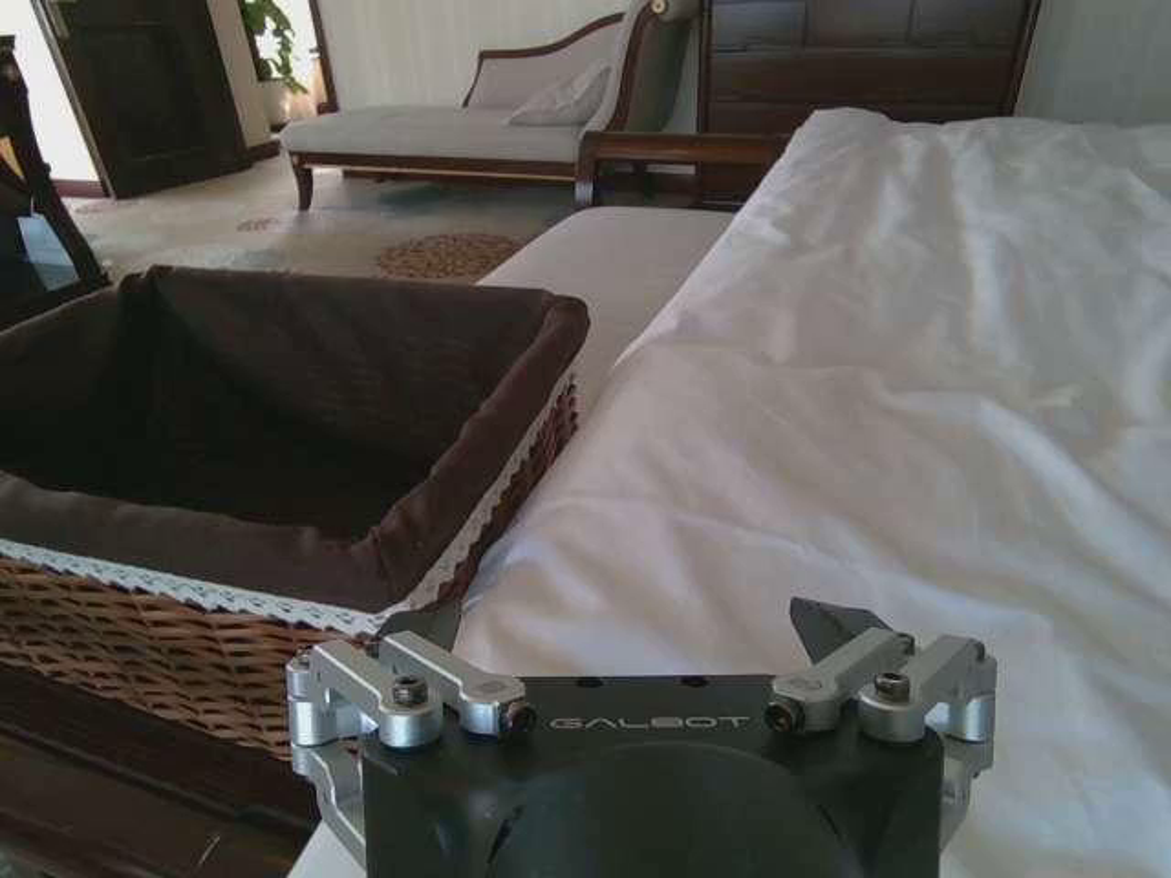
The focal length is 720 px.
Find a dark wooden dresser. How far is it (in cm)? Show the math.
Location: (782, 59)
Edge pixels: (701, 67), (1023, 67)
Span in the image = 1023 - 701 = 322 px
True span ≈ 109.9 cm
Distance = focal length × true span / span in the image = 720 × 109.9 / 322 = 245.7 cm
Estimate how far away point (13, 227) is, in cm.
241.4
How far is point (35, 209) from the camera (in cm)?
230.8
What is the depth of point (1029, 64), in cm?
276.0
